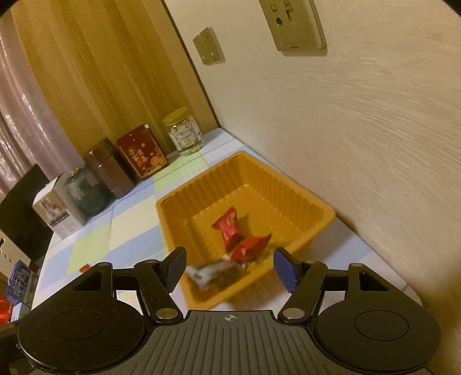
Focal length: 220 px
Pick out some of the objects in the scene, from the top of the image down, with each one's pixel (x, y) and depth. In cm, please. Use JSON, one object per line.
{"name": "jar with yellow lid", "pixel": [184, 131], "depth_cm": 64.3}
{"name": "dark red box", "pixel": [139, 146], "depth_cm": 62.2}
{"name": "brown cylindrical canister", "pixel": [103, 159], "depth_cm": 59.5}
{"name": "dark glass jar", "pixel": [90, 194], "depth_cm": 62.2}
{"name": "yellow plastic basket", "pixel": [265, 201], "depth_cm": 40.6}
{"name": "white cardboard box", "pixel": [53, 203], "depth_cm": 55.1}
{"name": "red snack packet", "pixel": [231, 234], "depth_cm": 33.9}
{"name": "red snack packet", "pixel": [250, 248], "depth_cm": 29.2}
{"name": "clear plastic packet", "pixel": [219, 273], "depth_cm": 26.7}

